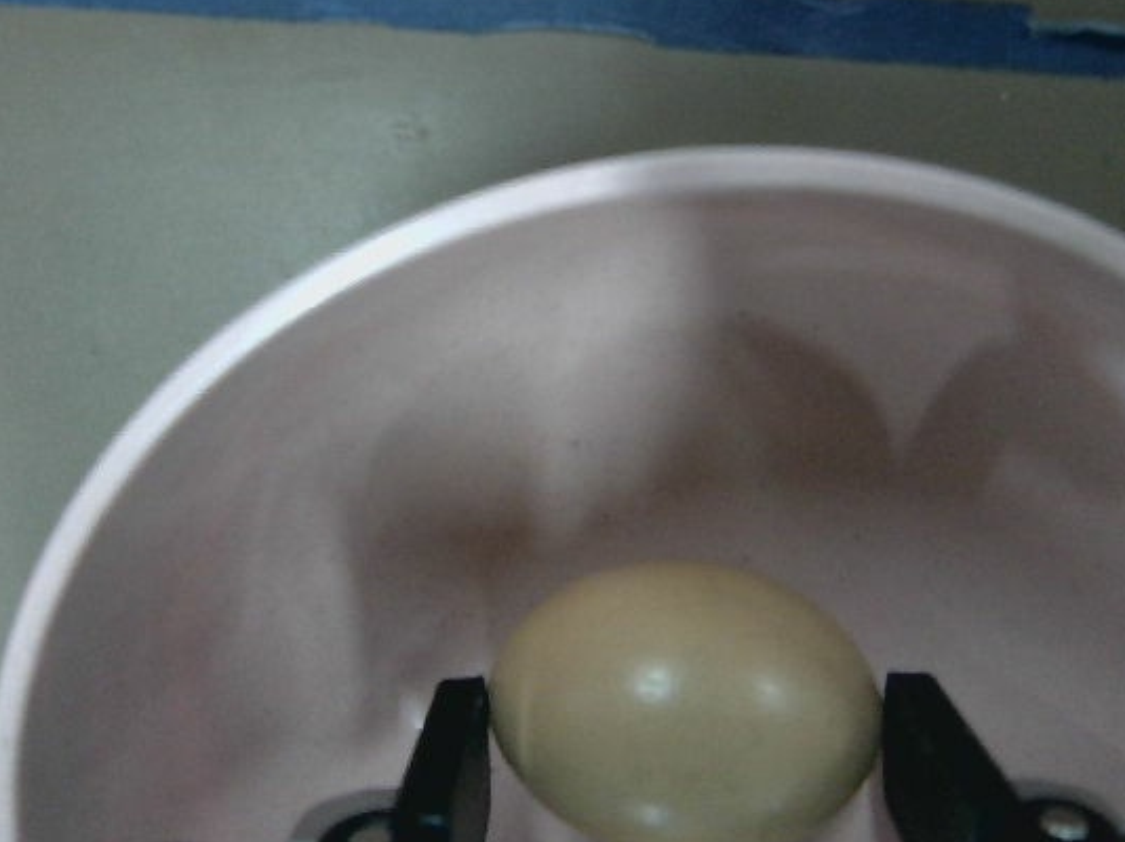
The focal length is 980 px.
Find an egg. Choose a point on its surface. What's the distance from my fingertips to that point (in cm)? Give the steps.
Where the fingertips would meet: at (681, 728), depth ≈ 16.0 cm
Egg: at (683, 706), depth ≈ 12.8 cm
Forward = object depth − fingertip depth = 12.8 − 16.0 = -3.2 cm
Right of the fingertips ≈ -0.2 cm
Down from the fingertips ≈ -1.4 cm
Total distance = √(forward² + right² + down²) = √((-3.2)² + (-0.2)² + (-1.4)²) = 3.5 cm
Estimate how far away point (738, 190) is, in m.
0.087
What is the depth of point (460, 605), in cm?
16.1
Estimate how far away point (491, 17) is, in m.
0.146
